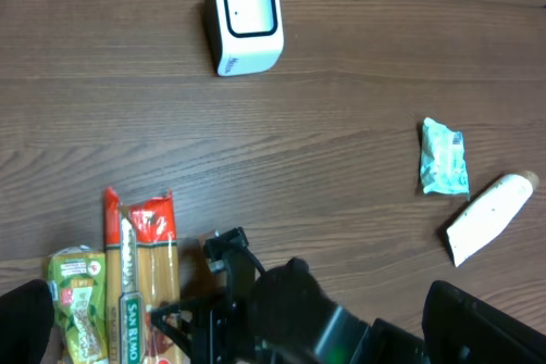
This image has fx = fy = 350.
Quick one: depth of the white tube located at <493, 209>?
0.565m from the camera.
Wider than 0.04m? I mean the white tube located at <493, 209>.
yes
How wide does the hand have to open to take the crinkled green packet located at <444, 168>?
0.070m, roughly.
What's the distance to the crinkled green packet located at <444, 168> from the camera position?
I'd say 0.562m.
